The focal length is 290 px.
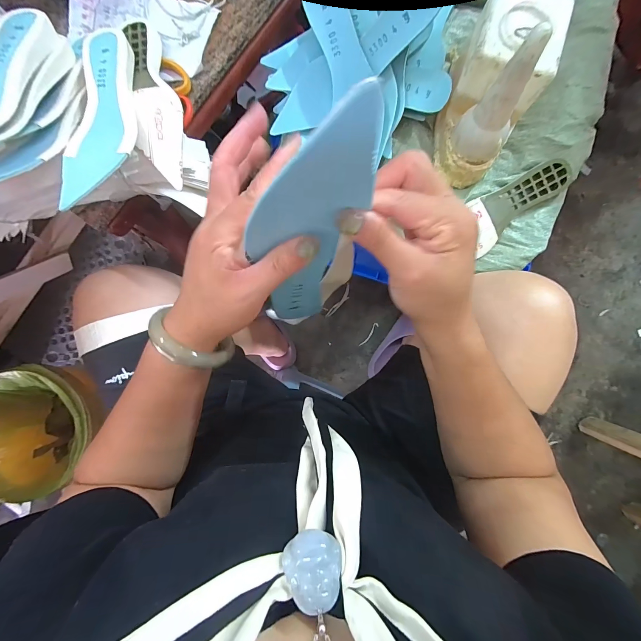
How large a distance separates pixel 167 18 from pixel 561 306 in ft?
2.114

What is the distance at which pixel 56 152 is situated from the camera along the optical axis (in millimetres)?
325

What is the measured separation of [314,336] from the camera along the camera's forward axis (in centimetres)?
86.4

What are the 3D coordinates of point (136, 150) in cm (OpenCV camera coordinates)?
(-21.8, -20.1, 34.5)

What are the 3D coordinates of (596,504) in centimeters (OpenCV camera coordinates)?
(78.9, 52.8, 83.4)

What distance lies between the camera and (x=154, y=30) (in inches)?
15.65

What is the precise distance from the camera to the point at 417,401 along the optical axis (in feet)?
1.253

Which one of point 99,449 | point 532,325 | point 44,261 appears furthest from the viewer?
point 44,261

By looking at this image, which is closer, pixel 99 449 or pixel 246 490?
pixel 246 490

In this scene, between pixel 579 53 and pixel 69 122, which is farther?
pixel 579 53

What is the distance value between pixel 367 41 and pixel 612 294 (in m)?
0.994

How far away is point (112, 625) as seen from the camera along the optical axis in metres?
0.134

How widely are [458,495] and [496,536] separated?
0.078m

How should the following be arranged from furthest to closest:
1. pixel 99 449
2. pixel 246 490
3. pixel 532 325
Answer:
pixel 532 325 > pixel 99 449 > pixel 246 490

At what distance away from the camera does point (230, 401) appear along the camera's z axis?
1.382 ft

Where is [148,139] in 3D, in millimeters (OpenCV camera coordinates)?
(-203, -214, 344)

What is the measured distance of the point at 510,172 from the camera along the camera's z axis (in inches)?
18.30

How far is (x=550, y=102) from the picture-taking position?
0.449 meters

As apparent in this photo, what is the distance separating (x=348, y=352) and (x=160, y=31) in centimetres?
75.1

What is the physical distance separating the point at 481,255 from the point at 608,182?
32.12 inches

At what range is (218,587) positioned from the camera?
0.151 metres

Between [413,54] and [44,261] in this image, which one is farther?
[44,261]

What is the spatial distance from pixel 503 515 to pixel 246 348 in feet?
1.879
